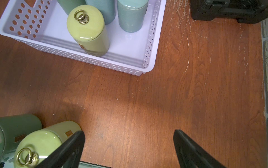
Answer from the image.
Does the front-row canister at (86, 29) appear on the left or right relative to the tool tip?
Answer:
left
Would the front-row canister at (86, 29) remain out ahead of the end effector after it moves 0.07m forward? Write 1 for yes and 0 for no.
Answer:
1
To point directly at the front-row canister at (86, 29), which way does the arm need to shift in the wrist camera view, upward or downward?
Answer:
up
